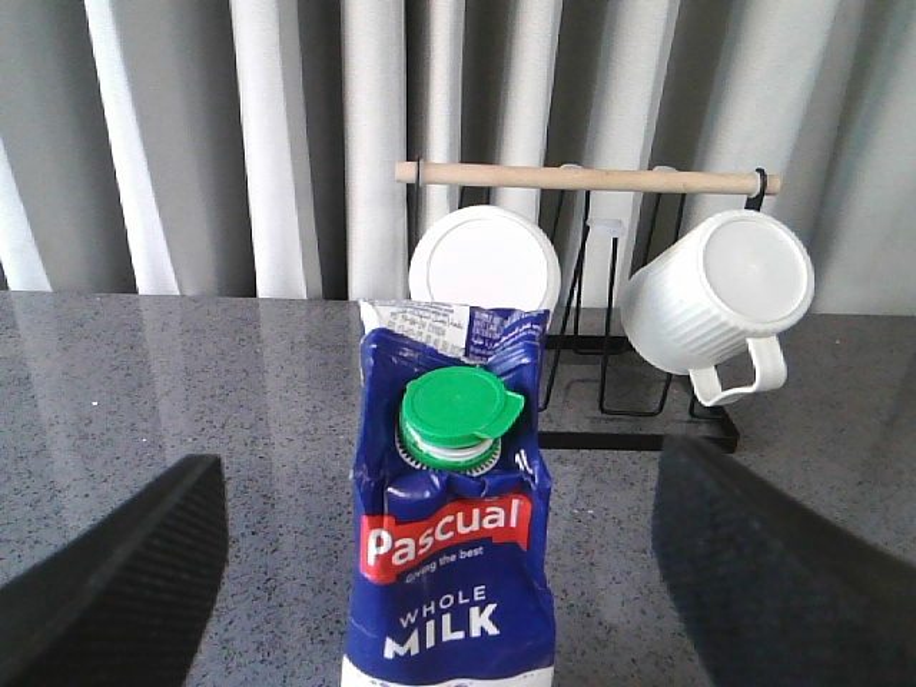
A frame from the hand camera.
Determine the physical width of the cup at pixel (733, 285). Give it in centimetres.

about 11.1 cm

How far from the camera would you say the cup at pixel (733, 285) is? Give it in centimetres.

about 39.2 cm

